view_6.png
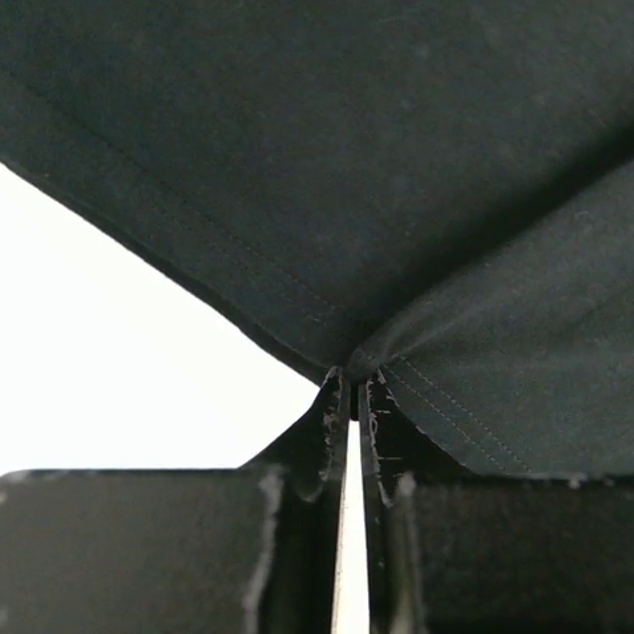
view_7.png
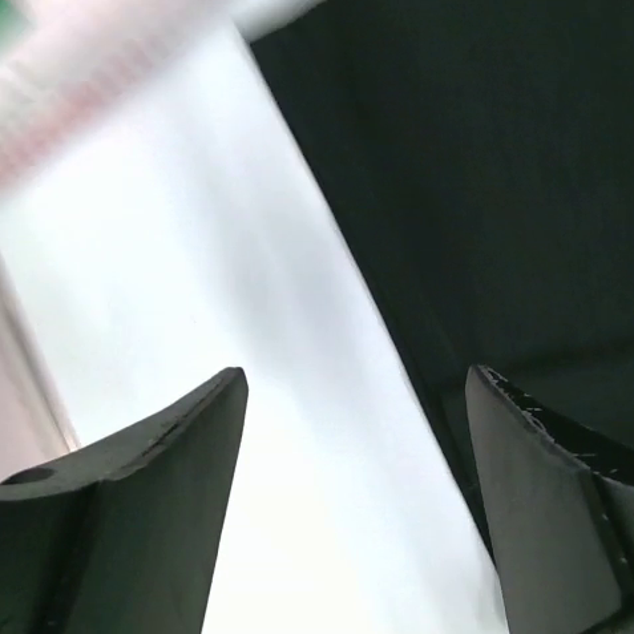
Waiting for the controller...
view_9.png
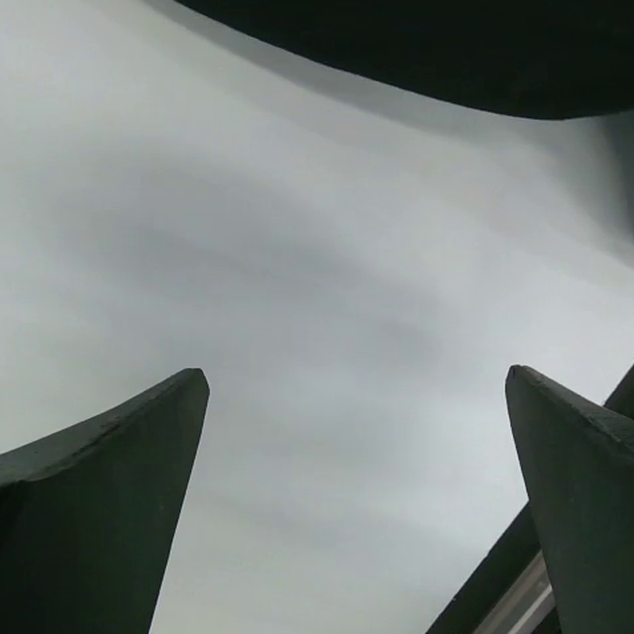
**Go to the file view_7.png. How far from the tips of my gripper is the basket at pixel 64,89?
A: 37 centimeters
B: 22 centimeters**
B: 22 centimeters

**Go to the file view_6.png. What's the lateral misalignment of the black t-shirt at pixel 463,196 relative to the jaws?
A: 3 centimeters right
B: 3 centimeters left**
A: 3 centimeters right

